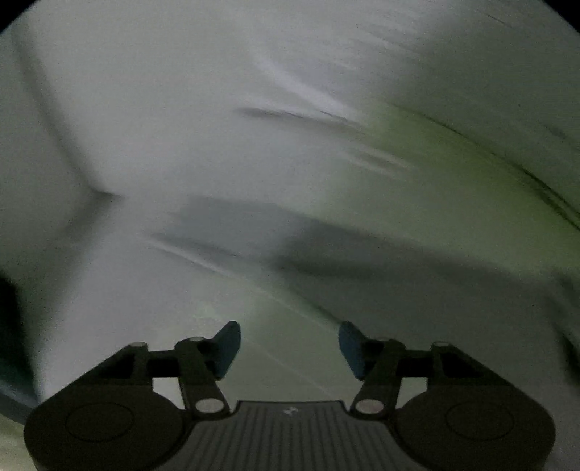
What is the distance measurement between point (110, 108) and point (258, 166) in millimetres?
325

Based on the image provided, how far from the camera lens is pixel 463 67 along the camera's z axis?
0.810ft

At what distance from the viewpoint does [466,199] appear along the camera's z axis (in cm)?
32.6

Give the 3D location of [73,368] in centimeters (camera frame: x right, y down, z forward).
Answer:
(-28.0, 14.4, 23.6)

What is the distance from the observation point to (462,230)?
0.964 ft

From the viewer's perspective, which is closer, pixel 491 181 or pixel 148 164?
pixel 491 181

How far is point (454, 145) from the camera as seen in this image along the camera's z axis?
0.365m

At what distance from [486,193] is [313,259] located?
11.70 inches

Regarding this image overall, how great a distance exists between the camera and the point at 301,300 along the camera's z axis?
0.266 metres

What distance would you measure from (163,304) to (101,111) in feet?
1.297

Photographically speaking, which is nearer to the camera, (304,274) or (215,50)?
(304,274)

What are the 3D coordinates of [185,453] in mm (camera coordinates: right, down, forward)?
(-22, 40, 41)

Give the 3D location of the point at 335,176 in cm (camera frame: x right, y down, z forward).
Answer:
(6.5, -11.7, 38.2)

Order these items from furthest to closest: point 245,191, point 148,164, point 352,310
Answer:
point 148,164
point 245,191
point 352,310

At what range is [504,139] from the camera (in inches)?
11.33

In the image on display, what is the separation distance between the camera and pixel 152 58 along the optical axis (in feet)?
1.250

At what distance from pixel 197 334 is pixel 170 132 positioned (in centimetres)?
44.8

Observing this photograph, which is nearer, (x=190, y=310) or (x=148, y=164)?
(x=190, y=310)

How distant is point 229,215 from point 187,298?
0.131m

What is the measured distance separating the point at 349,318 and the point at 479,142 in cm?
35.5

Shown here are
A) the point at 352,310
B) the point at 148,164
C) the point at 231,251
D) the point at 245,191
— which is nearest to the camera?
the point at 352,310

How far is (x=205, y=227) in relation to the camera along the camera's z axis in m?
0.348

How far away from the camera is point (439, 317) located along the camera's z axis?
23.4 cm
